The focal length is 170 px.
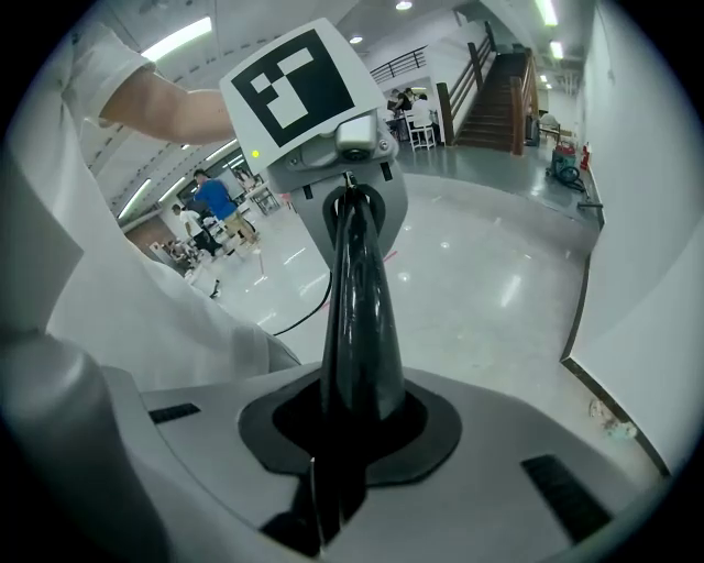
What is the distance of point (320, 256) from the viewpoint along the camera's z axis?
1831mm

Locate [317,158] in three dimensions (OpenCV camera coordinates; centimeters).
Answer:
(-3.1, -9.8, 11.6)

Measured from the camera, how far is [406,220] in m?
1.75

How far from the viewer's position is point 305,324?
127.2 centimetres

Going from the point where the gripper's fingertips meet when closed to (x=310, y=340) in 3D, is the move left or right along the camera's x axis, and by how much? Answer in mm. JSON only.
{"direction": "left", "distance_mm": 325}

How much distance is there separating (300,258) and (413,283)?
4.418ft

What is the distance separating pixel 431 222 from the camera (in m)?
1.59

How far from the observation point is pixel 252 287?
1914 millimetres

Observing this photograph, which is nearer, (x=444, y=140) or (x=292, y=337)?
(x=292, y=337)

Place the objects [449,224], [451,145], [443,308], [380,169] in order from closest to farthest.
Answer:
[380,169], [443,308], [449,224], [451,145]

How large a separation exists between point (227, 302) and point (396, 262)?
2.20 metres

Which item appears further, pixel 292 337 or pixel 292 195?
pixel 292 337

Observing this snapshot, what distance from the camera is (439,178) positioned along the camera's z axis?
164.7cm

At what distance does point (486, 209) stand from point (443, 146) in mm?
2344

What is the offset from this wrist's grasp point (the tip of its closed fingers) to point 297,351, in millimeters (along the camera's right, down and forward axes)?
(-421, 474, 1025)

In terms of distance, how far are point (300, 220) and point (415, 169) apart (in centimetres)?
204.1

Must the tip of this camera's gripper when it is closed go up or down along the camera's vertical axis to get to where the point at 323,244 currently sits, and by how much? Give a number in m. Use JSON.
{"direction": "up", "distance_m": 0.090}

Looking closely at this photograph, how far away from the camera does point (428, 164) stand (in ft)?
6.72

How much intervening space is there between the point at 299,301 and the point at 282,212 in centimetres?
308.2

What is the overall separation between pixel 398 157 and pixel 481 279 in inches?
114.04

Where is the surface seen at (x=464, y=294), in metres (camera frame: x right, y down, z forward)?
(0.733, 0.097, 1.006)

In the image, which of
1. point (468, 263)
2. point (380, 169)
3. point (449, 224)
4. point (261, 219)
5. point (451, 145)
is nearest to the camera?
point (380, 169)

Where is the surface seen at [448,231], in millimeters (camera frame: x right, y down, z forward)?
(875, -458, 1431)

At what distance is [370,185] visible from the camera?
0.449 ft

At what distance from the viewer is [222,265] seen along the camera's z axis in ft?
9.45

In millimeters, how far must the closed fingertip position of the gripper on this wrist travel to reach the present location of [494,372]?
1020

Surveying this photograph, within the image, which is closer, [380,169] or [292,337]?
[380,169]
